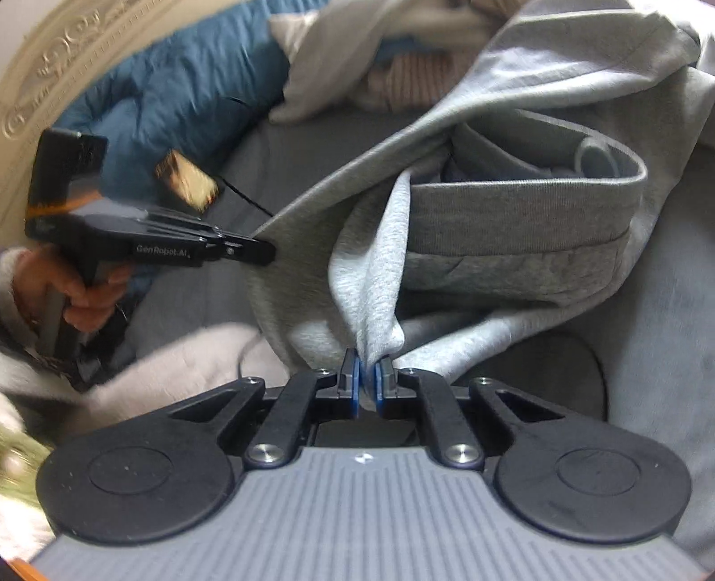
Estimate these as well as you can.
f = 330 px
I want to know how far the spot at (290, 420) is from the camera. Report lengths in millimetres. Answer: 73
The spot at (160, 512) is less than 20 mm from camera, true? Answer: nope
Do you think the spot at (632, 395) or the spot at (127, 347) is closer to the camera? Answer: spot at (632, 395)
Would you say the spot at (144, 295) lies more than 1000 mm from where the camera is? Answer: nope
